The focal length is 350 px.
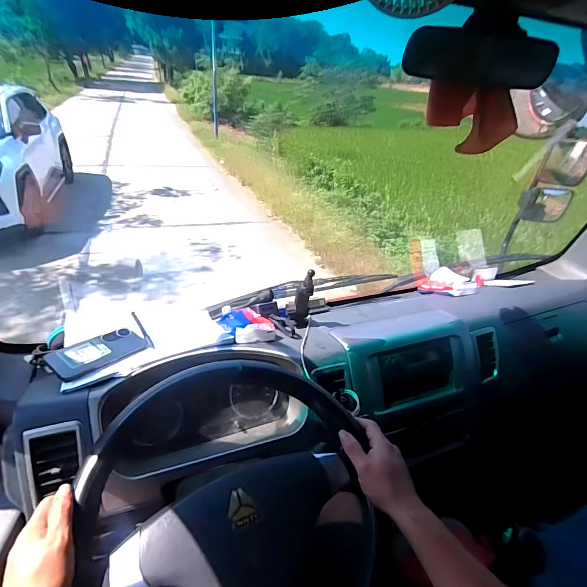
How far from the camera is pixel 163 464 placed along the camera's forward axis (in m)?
0.608

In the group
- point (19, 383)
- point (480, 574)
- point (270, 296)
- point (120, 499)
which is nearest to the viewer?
point (480, 574)

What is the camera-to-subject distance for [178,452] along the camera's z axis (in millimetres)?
644

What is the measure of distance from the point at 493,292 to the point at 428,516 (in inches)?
30.41

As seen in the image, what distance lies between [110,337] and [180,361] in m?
0.168

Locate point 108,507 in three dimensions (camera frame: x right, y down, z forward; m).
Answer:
(-0.298, 0.345, 0.567)

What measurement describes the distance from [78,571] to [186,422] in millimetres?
308

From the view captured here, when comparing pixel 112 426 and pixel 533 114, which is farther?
pixel 533 114

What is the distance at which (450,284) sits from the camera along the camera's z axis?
1.010 meters

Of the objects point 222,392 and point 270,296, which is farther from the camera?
point 270,296

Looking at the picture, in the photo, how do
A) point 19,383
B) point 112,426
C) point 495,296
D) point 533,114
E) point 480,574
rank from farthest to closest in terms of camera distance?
point 533,114
point 495,296
point 19,383
point 112,426
point 480,574

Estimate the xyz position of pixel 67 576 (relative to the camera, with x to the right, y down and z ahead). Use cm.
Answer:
(-23.3, 29.1, 36.2)

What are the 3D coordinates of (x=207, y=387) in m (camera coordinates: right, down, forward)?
(-0.178, 0.193, 0.724)

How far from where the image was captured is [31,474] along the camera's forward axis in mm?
527

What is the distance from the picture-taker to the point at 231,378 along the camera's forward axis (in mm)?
746

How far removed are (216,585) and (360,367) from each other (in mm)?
423

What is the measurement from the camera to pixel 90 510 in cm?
42.2

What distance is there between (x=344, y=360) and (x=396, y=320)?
7.66 inches

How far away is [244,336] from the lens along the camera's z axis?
2.339ft

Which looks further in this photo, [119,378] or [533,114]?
[533,114]

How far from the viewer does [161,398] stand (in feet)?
2.215

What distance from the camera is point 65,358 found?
2.031 feet

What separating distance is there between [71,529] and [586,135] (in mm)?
2437
